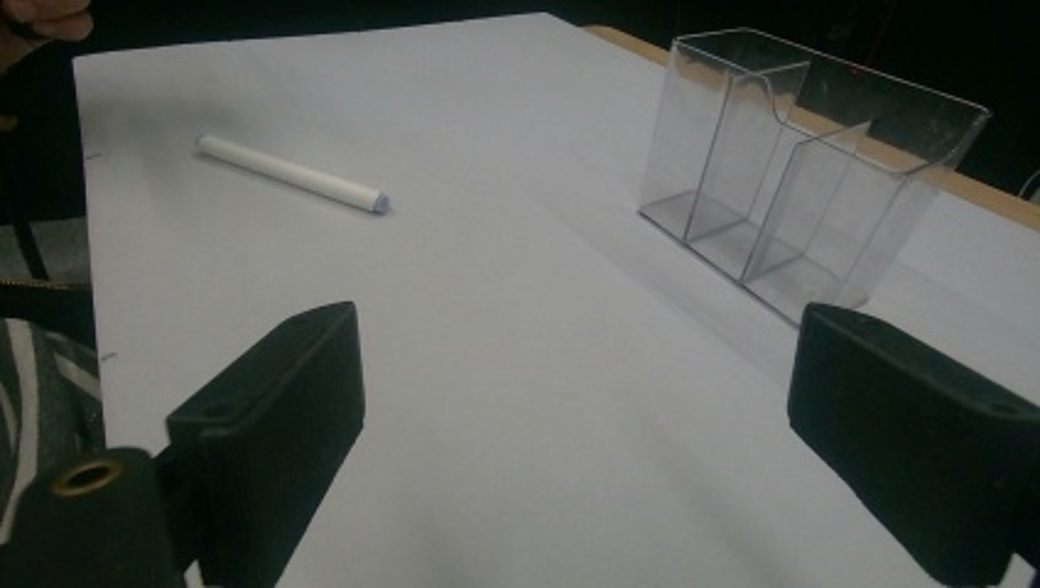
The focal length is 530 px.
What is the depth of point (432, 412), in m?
0.205
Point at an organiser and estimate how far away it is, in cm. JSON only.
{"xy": [808, 148], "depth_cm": 22.3}
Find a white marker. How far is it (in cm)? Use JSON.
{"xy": [329, 187], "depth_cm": 30.9}
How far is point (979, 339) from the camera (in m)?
0.259
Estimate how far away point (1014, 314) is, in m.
0.275
